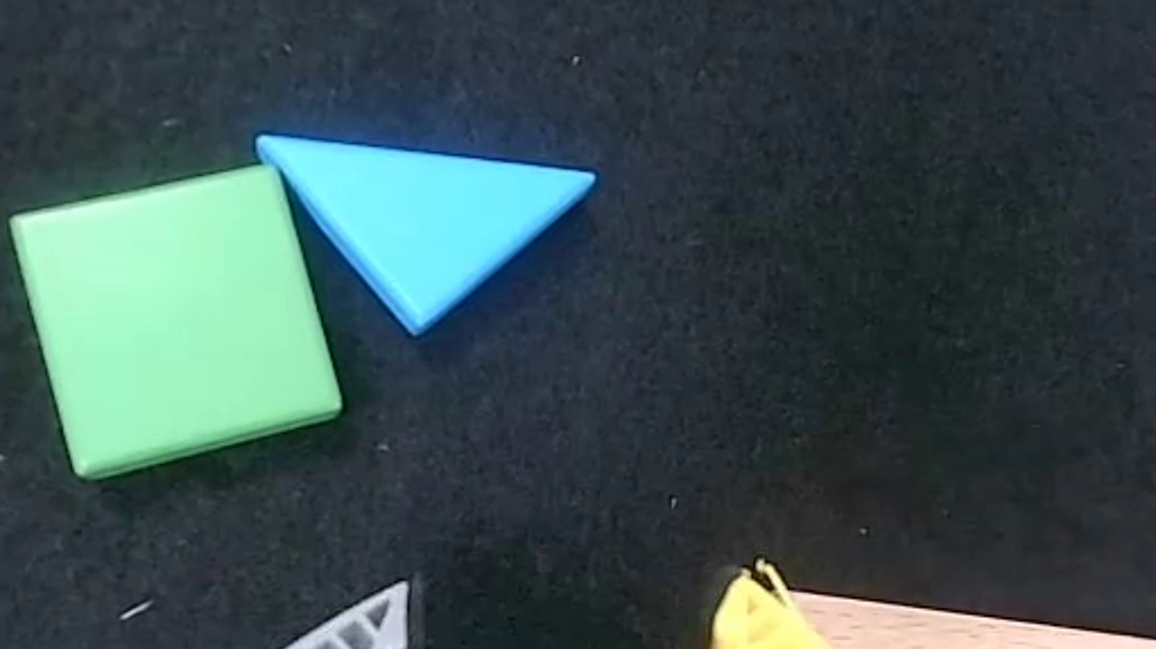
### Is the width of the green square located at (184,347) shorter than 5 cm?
Yes.

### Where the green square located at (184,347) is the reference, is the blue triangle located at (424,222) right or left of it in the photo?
right

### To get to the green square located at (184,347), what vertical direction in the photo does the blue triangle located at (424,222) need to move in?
down

